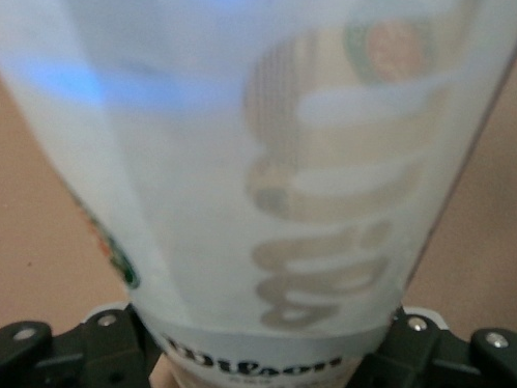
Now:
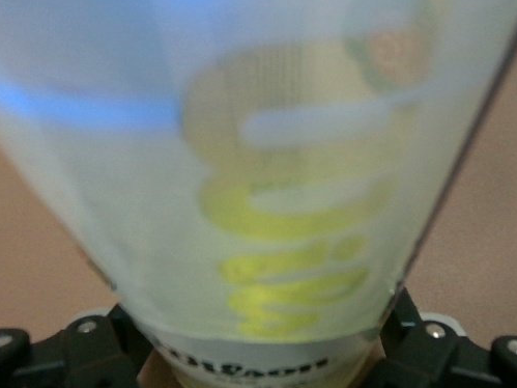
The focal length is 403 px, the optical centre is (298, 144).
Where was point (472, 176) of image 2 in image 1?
[486, 211]
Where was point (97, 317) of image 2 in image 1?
on the gripper
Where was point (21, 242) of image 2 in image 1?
[58, 279]
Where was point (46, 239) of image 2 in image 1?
[82, 276]
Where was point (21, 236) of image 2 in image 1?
[58, 272]
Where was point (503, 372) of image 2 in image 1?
on the gripper
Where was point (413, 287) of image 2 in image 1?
hidden
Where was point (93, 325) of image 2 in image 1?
on the gripper
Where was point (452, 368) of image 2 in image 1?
on the gripper
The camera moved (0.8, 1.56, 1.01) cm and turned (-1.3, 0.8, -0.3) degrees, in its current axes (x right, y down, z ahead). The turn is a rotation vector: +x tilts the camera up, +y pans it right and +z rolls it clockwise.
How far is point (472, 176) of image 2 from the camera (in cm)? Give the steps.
Match in image 1: (486, 211)
Lens distortion: small
Without the rotation = (486, 211) rotated by (1.3, -0.8, 0.3) degrees = (478, 202)
Disparity in y = 202 - 176 = 26 px
Pixels from centre = 202 - 144 = 58 px
Depth = (focal length · move down - pixels from centre · move ahead) / disparity = (403 · 1.56 - 58 · 1.01) / 26 = (628.68 - 58.58) / 26 = 570.1 / 26 = 21.9 cm
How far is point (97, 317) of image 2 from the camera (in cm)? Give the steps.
Match in image 1: it moves with the camera, so can't triangulate
Depth ≈ 11.2 cm
